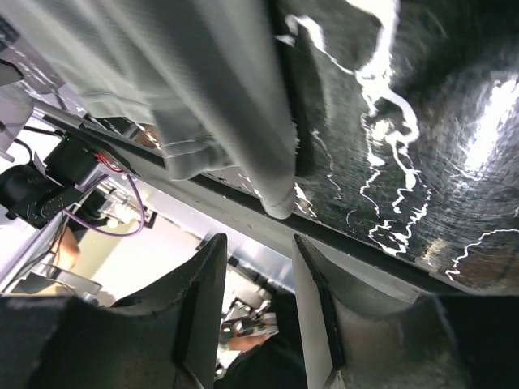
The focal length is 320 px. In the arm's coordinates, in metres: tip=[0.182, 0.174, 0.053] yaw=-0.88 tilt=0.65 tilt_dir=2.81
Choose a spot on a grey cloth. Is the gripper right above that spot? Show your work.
Grey cloth: at (186, 68)
Going straight down, the gripper lands at: (287, 196)
Offset right in the picture ≈ -0.035 m
Offset up in the picture ≈ 0.073 m
Picture right, in the arm's axes = (cos(yaw), sin(yaw)) = (cos(-0.88), sin(-0.88)) = (0.637, -0.771)
Picture up, in the arm's axes = (-sin(yaw), cos(yaw)) = (0.771, 0.637)
Move = offset right × picture right + offset up × picture up = -0.035 × (0.637, -0.771) + 0.073 × (0.771, 0.637) = (0.034, 0.073) m
Target = tip + move = (0.182, 0.174) + (0.034, 0.073) = (0.216, 0.247) m
Distance to move = √(0.034² + 0.073²) = 0.081 m
Lined up (within 0.02 m)? 0.081 ≥ 0.02, so no
